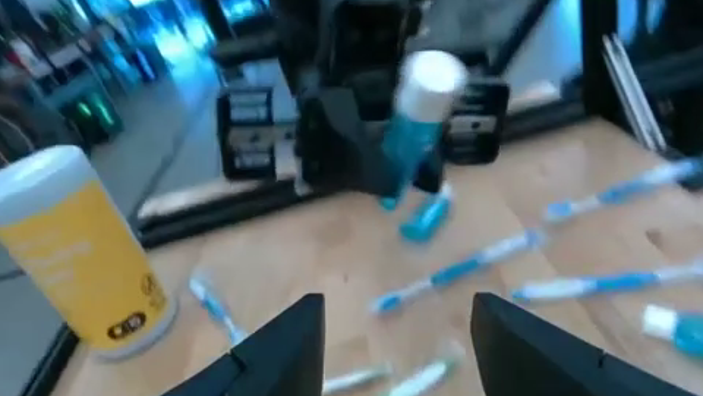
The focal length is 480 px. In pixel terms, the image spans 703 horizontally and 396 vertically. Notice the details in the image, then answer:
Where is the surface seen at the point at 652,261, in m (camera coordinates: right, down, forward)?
(0.268, 0.057, 0.417)

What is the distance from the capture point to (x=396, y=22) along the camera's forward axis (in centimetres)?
28.7

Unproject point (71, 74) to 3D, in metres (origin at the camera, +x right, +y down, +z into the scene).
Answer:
(-2.659, -1.170, 4.540)

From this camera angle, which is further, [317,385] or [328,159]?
[328,159]

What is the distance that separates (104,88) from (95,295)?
490.7 cm

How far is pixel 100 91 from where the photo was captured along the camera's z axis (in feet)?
15.129

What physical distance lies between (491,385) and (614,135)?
62.3cm

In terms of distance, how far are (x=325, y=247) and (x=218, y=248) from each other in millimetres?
166

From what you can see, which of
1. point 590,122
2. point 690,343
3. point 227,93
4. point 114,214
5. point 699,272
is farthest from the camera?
point 590,122

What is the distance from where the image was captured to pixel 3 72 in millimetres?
4111

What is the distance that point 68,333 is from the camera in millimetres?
546

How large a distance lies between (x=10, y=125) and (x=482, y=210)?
4723mm

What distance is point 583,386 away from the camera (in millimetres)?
63

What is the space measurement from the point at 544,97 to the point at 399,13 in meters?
0.521

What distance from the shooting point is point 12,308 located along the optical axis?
8.017 feet

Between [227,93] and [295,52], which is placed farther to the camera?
[295,52]

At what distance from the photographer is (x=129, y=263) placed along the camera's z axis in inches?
19.22

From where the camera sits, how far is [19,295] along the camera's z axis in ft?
8.311

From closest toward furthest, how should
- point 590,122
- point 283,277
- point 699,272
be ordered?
point 699,272 → point 283,277 → point 590,122

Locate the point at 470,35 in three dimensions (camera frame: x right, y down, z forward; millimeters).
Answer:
(233, -315, 943)

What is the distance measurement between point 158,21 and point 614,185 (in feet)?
16.546

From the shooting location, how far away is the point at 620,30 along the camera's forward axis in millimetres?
611

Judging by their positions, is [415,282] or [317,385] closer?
[317,385]
